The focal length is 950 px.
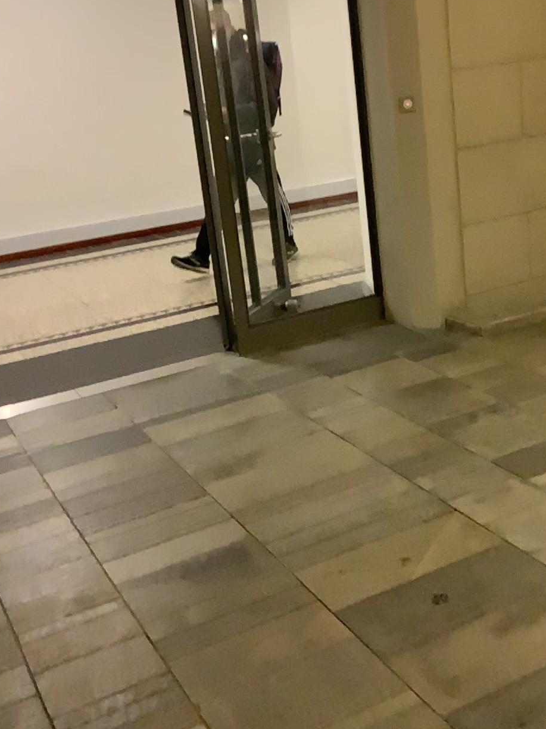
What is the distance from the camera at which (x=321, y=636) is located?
2.56 meters

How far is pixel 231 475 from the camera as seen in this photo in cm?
359

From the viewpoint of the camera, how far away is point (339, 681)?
2.38 metres

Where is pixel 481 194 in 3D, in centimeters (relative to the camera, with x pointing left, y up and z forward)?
(-108, 88, 482)

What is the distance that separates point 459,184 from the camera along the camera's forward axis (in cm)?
475

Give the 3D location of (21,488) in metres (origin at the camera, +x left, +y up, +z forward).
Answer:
(0.94, -0.46, 3.69)

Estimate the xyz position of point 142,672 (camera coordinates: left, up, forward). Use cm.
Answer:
(33, -78, 252)

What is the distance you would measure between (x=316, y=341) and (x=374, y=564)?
7.23ft

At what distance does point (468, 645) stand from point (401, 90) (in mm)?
3021

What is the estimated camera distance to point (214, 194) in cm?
470

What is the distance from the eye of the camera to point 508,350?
14.8ft

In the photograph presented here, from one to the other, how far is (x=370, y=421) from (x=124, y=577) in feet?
4.42

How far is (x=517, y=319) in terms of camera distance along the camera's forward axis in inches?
192

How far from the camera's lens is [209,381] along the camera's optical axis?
4.62 m

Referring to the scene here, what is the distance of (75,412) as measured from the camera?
442cm
